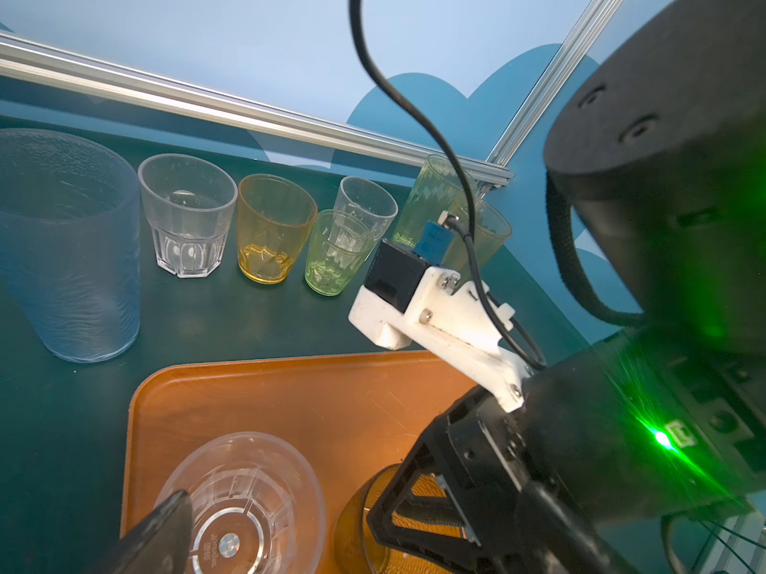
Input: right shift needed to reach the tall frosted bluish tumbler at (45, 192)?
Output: no
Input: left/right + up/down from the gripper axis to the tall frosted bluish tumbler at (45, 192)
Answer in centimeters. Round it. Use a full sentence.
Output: To center the tall frosted bluish tumbler at (45, 192) on the tool axis, the gripper moves 20 centimeters to the left and 6 centimeters up.
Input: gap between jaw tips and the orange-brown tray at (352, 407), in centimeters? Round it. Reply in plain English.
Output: Straight-line range from the fingertips to the orange-brown tray at (352, 407): 23 centimeters.
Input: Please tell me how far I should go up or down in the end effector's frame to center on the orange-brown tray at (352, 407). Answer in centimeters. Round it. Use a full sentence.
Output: The up/down offset of the orange-brown tray at (352, 407) from the tool axis, in gripper coordinates, is 13 centimeters down.
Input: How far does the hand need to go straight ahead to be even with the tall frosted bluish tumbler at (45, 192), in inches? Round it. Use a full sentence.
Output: The approach depth from the fingertips to the tall frosted bluish tumbler at (45, 192) is about 6 inches.
